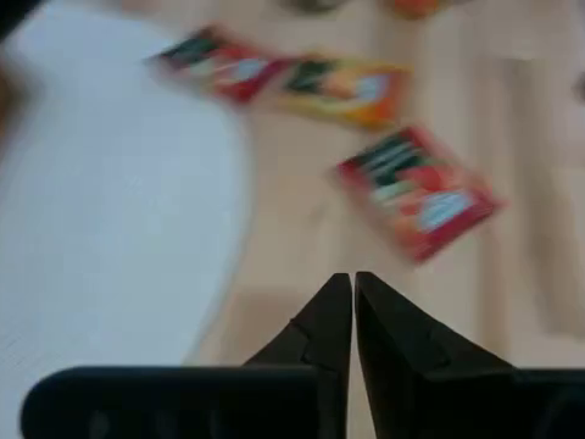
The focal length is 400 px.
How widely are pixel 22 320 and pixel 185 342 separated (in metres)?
0.080

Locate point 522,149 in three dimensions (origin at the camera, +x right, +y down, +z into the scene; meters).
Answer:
(0.150, -0.046, 0.246)

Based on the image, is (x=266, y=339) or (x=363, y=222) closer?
(x=266, y=339)

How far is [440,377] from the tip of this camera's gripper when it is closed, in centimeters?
5.6

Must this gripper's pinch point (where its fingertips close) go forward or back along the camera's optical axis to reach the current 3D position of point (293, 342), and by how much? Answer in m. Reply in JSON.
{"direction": "back", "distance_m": 0.042}

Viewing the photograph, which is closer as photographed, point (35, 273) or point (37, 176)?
point (35, 273)

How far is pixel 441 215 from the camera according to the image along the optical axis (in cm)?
22.4

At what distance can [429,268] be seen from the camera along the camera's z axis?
0.209 metres

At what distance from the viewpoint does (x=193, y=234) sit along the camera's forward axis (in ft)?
0.722

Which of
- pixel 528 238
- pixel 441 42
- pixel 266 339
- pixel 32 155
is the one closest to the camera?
pixel 266 339

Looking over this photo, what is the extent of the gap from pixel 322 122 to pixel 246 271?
113 millimetres

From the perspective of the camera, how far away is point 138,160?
9.69 inches

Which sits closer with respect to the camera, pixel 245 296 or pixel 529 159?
pixel 245 296

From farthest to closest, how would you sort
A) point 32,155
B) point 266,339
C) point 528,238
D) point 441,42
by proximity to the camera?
point 441,42, point 32,155, point 528,238, point 266,339

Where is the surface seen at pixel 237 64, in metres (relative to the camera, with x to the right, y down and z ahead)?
(-0.039, -0.109, 0.281)

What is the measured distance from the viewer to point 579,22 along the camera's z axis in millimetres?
315

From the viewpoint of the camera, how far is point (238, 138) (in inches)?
10.02

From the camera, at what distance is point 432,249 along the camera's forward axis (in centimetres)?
21.4

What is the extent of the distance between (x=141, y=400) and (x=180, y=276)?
0.178 m

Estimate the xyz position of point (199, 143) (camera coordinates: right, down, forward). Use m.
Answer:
(-0.058, -0.048, 0.252)

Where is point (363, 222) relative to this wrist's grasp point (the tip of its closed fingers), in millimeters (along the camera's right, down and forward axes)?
(23, -18, 115)

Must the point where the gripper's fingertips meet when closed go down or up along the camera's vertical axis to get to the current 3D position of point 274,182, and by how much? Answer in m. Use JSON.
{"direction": "up", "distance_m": 0.042}

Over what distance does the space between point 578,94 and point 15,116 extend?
385 millimetres

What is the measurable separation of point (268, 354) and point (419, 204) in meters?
0.184

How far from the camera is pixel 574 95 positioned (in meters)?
0.269

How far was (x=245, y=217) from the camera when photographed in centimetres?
22.6

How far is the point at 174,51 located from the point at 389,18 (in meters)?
0.171
